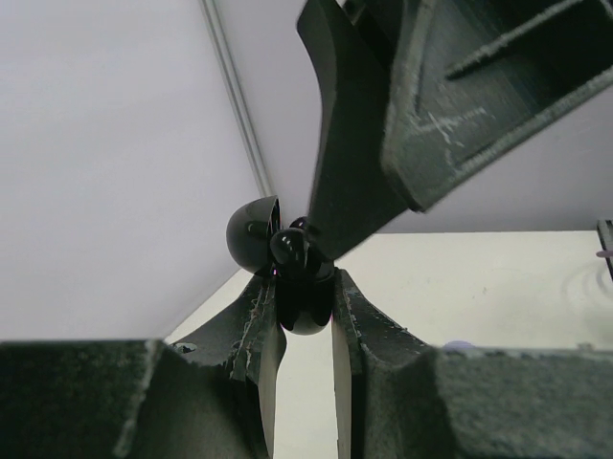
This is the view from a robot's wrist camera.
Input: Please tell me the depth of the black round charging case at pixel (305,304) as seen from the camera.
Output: About 0.125 m
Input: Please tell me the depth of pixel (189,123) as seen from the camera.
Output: About 0.799 m
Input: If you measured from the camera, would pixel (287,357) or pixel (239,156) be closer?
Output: Pixel (287,357)
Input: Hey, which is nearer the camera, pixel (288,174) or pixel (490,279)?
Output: Pixel (490,279)
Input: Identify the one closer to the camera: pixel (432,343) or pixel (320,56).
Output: Pixel (320,56)
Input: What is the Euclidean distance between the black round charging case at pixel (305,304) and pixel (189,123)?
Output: About 0.764 m
